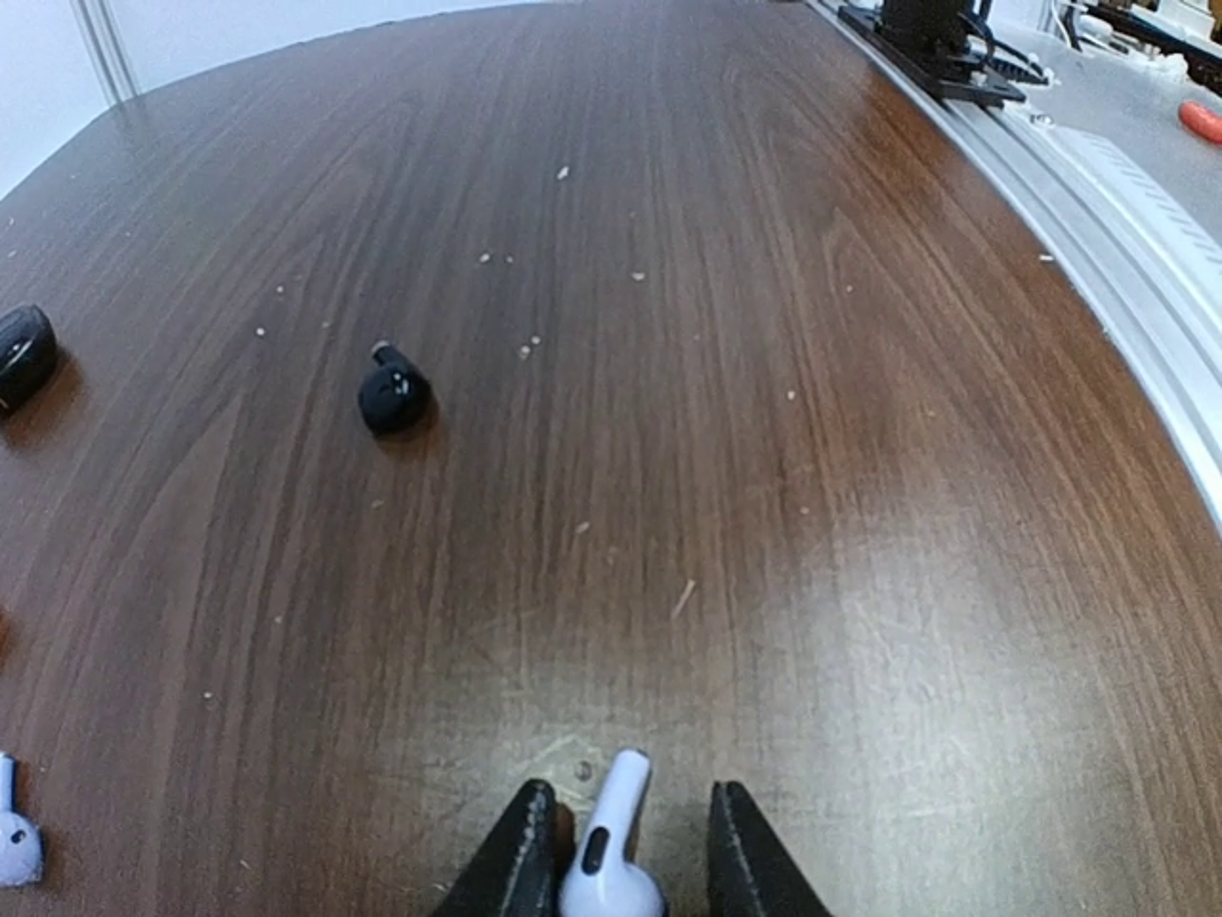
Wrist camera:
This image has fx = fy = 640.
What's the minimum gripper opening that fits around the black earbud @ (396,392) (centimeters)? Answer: Just about 1.7 cm.
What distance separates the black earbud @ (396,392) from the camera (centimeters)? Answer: Maybe 14.3 cm.
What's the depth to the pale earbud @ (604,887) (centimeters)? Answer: 8.1 cm from the camera.
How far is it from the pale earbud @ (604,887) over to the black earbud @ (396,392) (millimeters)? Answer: ~113 mm
